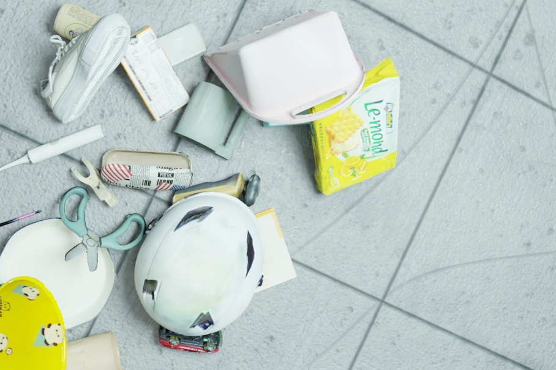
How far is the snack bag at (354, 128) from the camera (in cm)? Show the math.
Edges: (389, 58), (324, 194)
True size ≈ 26.6 cm
Size in the image = √((389 − 324)² + (194 − 58)²) = 151 px
Focal length ≈ 560 px
Distance = focal length × true size / size in the image = 560 × 26.6 / 151 = 98.6 cm
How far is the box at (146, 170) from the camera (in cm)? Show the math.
Edges: (100, 168), (192, 174)
True size ≈ 16.3 cm
Size in the image = √((192 − 100)² + (174 − 168)²) = 92 px
Distance = focal length × true size / size in the image = 560 × 16.3 / 92 = 99.2 cm
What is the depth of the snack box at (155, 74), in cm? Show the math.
Edges: (131, 37), (174, 112)
True size ≈ 15.1 cm
Size in the image = √((174 − 131)² + (112 − 37)²) = 86 px
Distance = focal length × true size / size in the image = 560 × 15.1 / 86 = 98.3 cm
